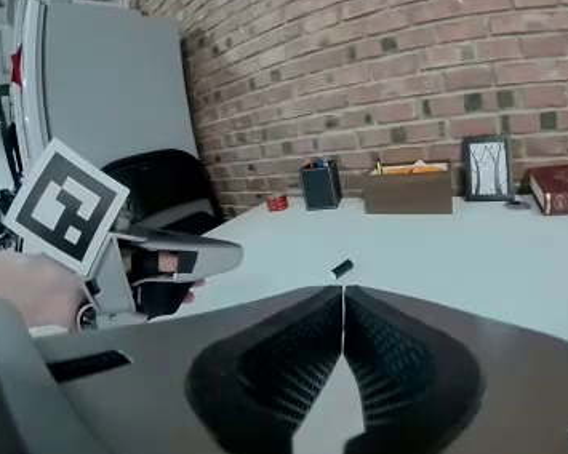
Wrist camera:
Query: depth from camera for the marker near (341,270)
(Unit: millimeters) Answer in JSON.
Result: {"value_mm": 370}
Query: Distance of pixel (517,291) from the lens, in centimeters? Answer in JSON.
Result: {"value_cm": 21.2}
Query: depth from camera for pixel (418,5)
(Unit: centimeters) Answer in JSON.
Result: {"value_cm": 34.9}
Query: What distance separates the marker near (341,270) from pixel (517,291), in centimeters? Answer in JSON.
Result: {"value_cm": 24.4}
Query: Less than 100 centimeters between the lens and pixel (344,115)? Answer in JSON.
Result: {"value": true}
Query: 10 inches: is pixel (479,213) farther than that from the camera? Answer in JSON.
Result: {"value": true}
